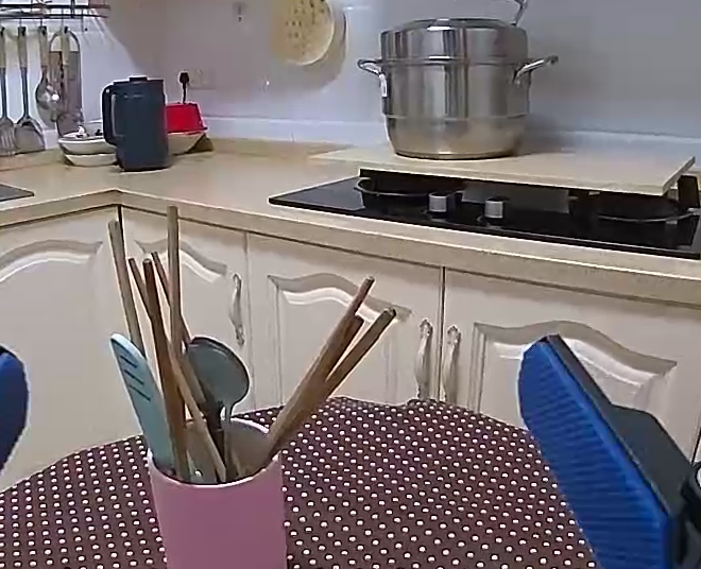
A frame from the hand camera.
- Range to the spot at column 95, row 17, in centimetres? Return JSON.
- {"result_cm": 182.4}
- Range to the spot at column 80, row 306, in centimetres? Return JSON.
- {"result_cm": 137.7}
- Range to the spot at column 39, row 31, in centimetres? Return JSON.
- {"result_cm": 168.1}
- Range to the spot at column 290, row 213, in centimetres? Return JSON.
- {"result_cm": 112.8}
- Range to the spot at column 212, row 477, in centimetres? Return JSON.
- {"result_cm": 37.5}
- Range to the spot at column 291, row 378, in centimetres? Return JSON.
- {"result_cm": 120.8}
